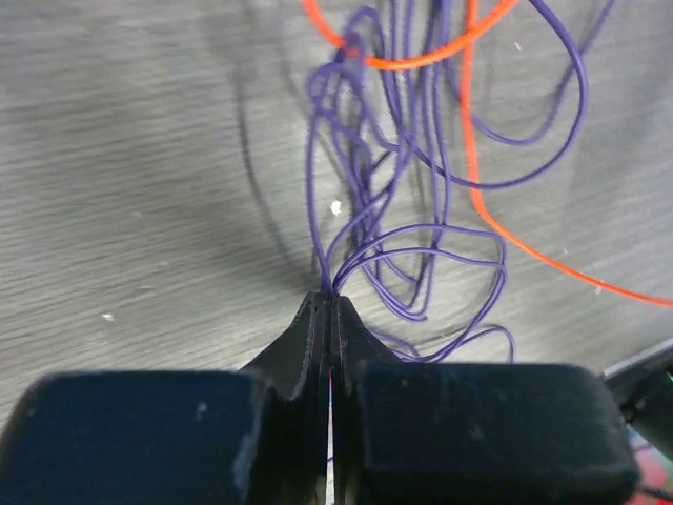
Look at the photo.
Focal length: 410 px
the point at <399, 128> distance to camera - 13.5 cm
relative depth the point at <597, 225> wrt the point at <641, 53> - 4.6 cm
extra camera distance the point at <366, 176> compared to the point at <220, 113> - 2.7 cm
